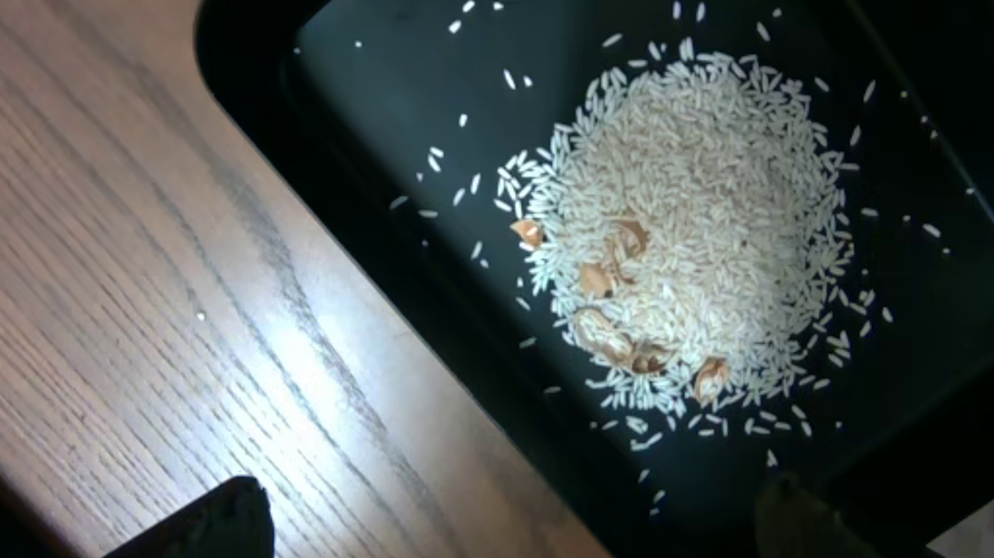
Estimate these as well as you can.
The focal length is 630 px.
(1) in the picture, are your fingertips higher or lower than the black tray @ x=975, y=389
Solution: lower
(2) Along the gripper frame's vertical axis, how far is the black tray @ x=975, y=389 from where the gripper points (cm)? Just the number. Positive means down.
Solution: 6.5
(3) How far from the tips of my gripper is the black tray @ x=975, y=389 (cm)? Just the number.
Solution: 22.2
